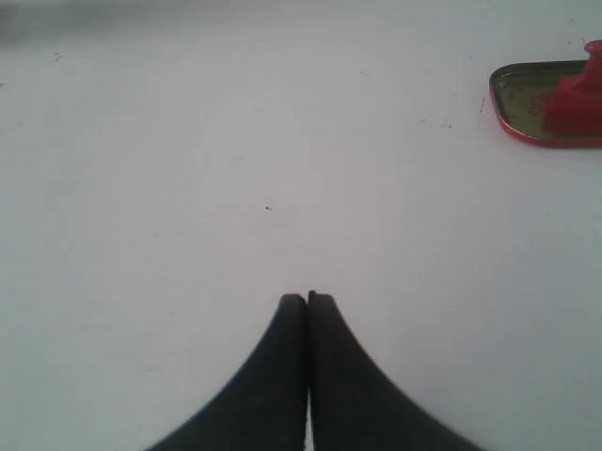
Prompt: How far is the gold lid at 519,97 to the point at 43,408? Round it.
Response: Approx. 13 inches

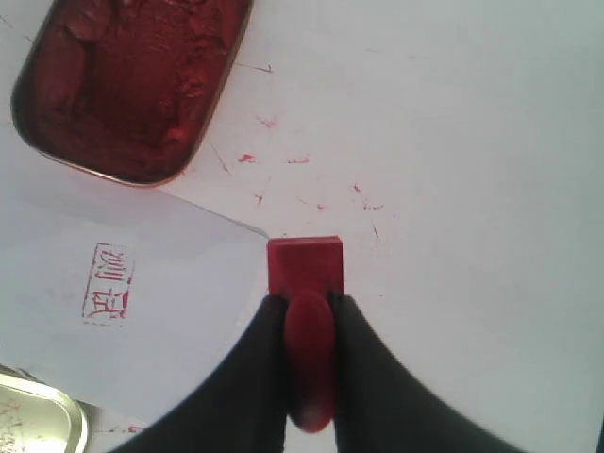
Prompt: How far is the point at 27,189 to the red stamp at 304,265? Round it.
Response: Approx. 7 inches

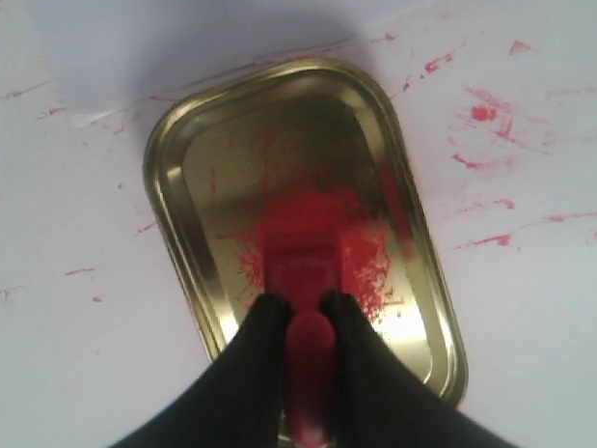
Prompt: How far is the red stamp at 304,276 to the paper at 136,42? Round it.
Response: Approx. 4 inches

